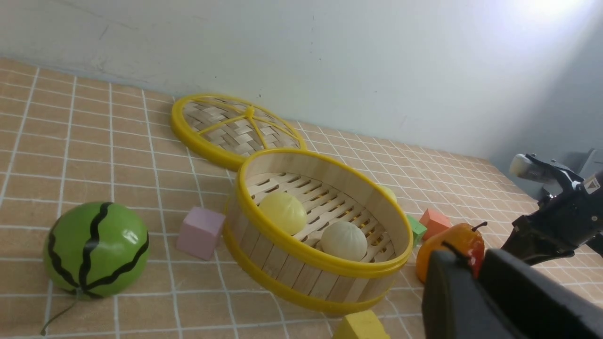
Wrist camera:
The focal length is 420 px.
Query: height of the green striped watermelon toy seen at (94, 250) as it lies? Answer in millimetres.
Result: About 71 mm
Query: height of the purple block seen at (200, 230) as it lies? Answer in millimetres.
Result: About 36 mm
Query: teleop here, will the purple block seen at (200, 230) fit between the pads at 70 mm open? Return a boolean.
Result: True
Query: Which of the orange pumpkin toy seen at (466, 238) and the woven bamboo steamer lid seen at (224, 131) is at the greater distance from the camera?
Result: The woven bamboo steamer lid
